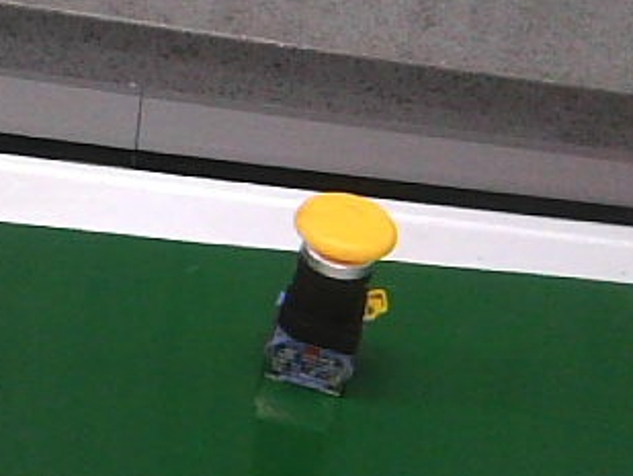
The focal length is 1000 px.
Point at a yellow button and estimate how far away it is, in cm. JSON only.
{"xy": [345, 228], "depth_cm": 36.1}
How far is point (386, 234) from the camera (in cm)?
36.2
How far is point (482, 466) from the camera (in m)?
0.388
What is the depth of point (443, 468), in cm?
38.4
